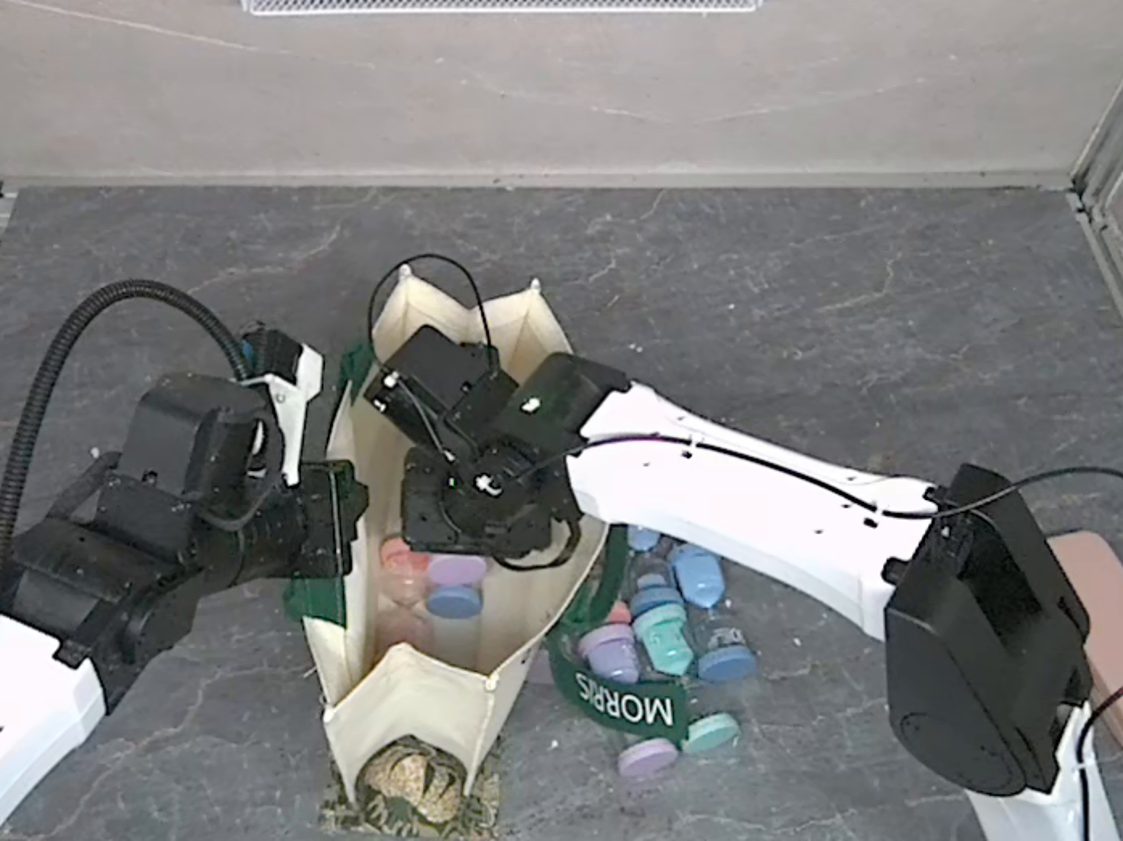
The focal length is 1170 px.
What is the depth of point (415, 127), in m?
1.214
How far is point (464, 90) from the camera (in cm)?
118.5
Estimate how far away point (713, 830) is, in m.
0.835
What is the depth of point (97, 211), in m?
1.218
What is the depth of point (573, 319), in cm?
112.9
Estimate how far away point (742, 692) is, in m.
0.897
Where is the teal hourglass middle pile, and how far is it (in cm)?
(658, 624), 89.1 cm
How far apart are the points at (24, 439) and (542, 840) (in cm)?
49.2
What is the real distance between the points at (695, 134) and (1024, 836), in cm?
78.7
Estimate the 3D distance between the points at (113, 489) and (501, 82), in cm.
69.8
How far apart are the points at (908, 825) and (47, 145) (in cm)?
101.0
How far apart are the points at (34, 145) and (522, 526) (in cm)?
73.5
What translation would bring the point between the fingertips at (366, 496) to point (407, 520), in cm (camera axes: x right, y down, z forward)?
2.9, 1.5, -0.7
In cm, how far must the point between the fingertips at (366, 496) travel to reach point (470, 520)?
8.1
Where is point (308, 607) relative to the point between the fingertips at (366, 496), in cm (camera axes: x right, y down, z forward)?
-2.7, 5.4, -7.7
